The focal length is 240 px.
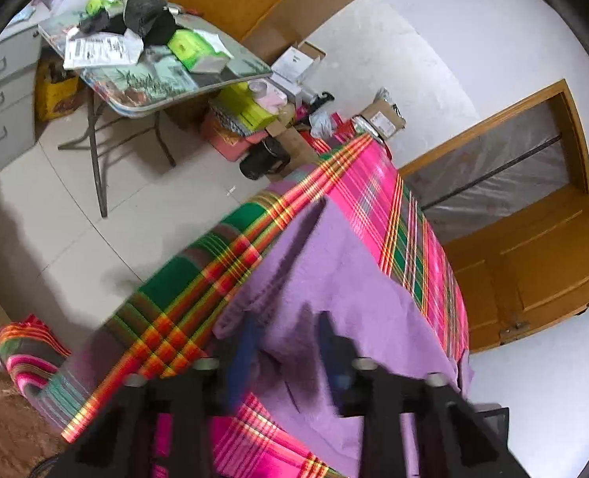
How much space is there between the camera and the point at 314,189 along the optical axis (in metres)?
0.27

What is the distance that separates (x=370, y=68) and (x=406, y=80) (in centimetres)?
20.4

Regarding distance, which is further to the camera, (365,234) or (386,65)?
(386,65)

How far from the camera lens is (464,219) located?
5.108 ft

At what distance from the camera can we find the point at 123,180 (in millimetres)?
752

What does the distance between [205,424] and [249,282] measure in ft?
0.33

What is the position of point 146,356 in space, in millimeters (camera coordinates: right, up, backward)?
(-74, -58, -95)

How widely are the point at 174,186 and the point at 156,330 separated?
3.124ft

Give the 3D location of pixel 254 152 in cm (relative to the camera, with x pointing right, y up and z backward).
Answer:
(-19.5, 43.8, -115.3)

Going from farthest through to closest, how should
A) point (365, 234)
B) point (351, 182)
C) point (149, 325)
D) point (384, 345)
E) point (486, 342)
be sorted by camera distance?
point (486, 342) → point (351, 182) → point (365, 234) → point (384, 345) → point (149, 325)

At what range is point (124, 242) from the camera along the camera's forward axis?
2.238ft

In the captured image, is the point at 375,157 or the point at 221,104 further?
the point at 221,104

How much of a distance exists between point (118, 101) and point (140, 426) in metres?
0.41

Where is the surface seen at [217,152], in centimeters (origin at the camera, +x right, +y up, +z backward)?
(-39.3, 45.4, -115.4)

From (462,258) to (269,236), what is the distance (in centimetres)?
178.3

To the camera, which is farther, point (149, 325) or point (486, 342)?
point (486, 342)

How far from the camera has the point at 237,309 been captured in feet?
0.43

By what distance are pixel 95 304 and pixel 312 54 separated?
1.48 metres

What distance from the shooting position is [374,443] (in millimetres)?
40

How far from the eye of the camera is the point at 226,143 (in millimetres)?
1111

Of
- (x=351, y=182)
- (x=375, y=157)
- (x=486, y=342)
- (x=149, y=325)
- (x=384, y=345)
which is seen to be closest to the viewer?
(x=149, y=325)

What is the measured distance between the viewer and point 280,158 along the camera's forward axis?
1143 millimetres

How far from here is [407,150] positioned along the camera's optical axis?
1.23 metres
